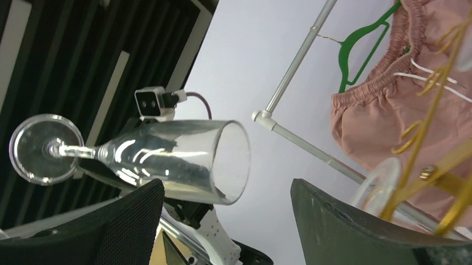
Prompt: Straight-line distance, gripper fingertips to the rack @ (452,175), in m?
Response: roughly 0.113 metres

